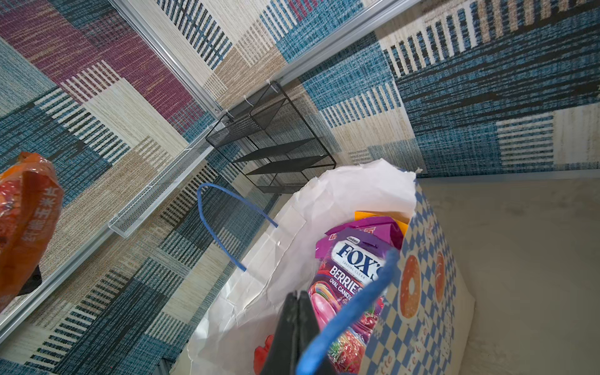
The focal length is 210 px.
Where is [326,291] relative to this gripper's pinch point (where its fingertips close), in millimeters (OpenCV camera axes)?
(38, 75, 172)

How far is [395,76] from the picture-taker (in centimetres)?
43.4

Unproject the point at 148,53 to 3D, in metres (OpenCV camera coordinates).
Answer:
(-0.498, -0.413, 0.708)

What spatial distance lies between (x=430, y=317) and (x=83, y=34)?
0.995 metres

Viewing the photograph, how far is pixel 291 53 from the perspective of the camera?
0.510m

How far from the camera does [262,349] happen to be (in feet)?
0.931

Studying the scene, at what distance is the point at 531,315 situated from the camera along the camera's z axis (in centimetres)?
28.9

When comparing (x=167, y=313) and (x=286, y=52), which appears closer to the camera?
(x=286, y=52)

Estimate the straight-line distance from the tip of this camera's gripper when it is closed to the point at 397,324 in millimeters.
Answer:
115

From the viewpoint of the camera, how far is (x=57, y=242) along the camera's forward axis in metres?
0.566

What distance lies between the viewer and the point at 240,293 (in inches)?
11.89

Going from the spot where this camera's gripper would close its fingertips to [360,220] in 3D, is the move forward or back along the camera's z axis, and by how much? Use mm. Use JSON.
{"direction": "forward", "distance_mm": 229}

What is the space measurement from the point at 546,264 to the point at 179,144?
950mm

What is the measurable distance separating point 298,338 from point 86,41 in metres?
0.926

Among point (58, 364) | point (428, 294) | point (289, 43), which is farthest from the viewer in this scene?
point (58, 364)

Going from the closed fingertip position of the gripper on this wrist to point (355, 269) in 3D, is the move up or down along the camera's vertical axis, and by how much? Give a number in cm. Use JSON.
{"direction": "down", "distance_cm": 4.6}

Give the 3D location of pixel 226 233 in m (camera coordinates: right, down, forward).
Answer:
(-0.288, 0.187, 0.868)

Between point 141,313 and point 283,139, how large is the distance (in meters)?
0.713

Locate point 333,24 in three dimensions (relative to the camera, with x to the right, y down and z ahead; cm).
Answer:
(7.3, -29.7, 41.6)

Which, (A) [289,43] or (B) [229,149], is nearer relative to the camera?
(A) [289,43]

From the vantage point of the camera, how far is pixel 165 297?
72.4 centimetres

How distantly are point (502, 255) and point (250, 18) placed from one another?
2.176ft

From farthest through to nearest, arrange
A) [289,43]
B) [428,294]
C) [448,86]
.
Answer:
[289,43] → [448,86] → [428,294]

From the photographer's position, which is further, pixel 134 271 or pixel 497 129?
pixel 134 271

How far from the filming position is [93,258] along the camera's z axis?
612mm

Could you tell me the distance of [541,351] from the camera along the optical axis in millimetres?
266

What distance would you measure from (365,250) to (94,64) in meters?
0.870
